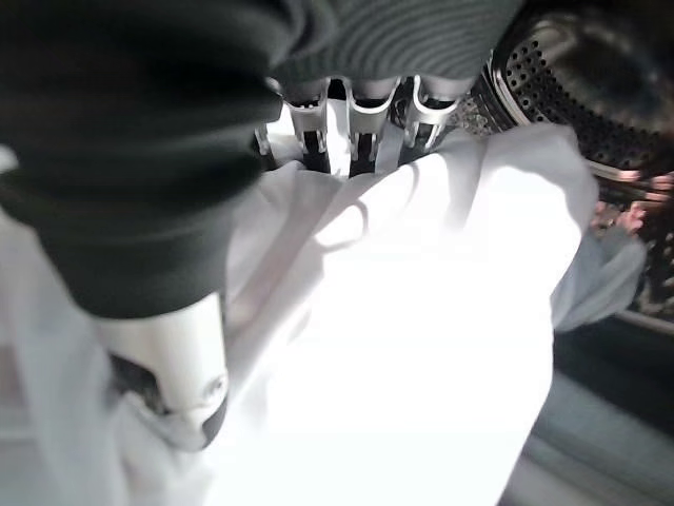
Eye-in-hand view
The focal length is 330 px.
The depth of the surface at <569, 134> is 0.137 meters.
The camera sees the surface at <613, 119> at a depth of 0.495 meters.
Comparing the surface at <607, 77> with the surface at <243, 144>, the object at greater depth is the surface at <607, 77>.
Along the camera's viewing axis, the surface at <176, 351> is 0.070 meters out.
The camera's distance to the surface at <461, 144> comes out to 0.125 meters.
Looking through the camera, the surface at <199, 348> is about 0.073 meters away.
